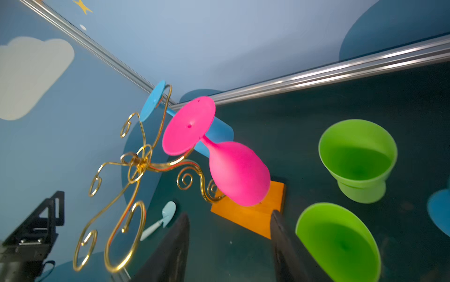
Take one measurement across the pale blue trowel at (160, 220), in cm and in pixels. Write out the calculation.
Actual size ≈ 17.3 cm
Edges: (148, 236), (175, 204)
Apparent size = √((175 - 148)² + (236 - 204)²) = 42 px
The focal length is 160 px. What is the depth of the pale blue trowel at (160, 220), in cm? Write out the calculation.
Depth = focal length · actual size / apparent size = 160 · 17.3 / 42 = 65.9 cm
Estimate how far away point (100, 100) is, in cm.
68.0
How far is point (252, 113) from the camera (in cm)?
60.2
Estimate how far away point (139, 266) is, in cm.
60.7
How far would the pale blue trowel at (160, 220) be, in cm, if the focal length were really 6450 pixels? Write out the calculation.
Depth = focal length · actual size / apparent size = 6450 · 17.3 / 42 = 2656.8 cm
